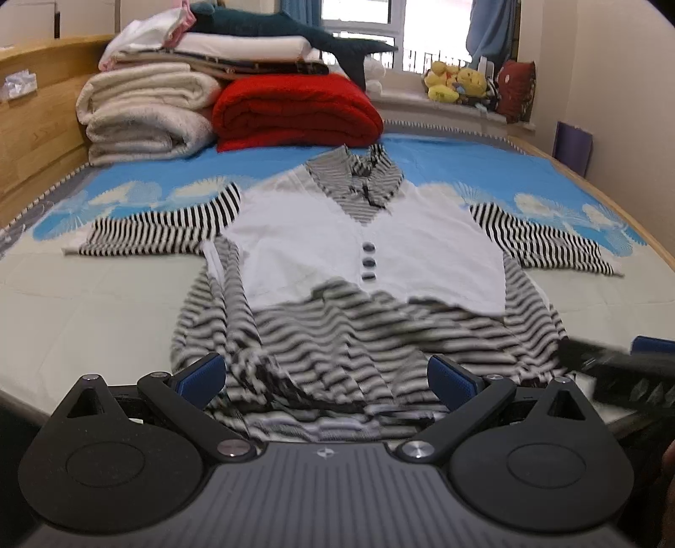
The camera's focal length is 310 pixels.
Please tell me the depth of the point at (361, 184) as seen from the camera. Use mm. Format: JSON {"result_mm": 737}
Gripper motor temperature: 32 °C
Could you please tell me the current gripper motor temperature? It's 32 °C.
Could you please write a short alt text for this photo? A robot gripper faces a striped and white garment spread out on a wide platform, with folded bedding piled behind it.
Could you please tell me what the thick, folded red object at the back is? It looks like a folded red quilt or blanket.
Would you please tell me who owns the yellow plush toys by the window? Sorry, I can't tell from the photo.
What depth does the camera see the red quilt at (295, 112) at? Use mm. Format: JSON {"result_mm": 920}
